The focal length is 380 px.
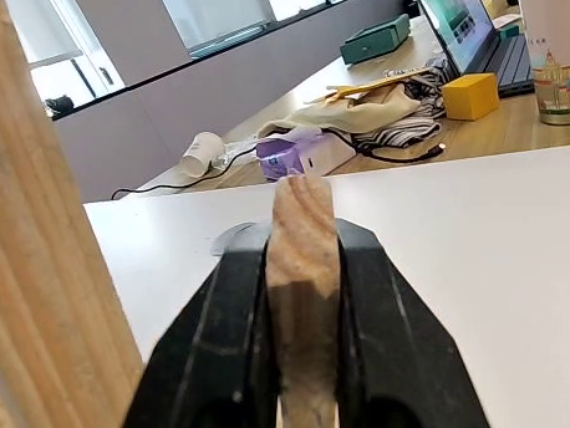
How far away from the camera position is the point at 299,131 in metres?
0.552

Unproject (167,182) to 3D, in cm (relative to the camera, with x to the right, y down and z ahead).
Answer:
(-26.3, -7.1, 85.6)

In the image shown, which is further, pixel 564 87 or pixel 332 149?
pixel 332 149

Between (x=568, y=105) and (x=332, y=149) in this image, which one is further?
(x=332, y=149)

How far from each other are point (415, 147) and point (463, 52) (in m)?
0.234

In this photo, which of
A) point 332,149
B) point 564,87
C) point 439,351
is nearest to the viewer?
point 439,351

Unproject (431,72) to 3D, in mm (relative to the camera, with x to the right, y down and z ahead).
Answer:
(227, -219, 585)

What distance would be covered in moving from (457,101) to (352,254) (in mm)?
514

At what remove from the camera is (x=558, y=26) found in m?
0.349

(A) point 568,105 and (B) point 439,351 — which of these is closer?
(B) point 439,351

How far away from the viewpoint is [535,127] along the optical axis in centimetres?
42.0

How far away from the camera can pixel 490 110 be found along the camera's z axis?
50.3cm

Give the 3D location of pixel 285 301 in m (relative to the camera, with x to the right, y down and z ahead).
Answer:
(0.000, 0.016, 0.067)

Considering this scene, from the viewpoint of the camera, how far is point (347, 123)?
53.3cm

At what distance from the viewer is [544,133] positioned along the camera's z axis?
402 mm

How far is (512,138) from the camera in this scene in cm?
42.4

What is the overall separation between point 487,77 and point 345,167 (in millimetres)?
217

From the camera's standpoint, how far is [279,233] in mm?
76

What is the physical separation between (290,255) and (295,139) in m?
0.489

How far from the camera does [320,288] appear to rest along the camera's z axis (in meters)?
0.066

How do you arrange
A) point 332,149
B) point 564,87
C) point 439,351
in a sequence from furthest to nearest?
point 332,149, point 564,87, point 439,351

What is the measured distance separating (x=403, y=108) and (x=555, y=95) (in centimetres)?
18.5
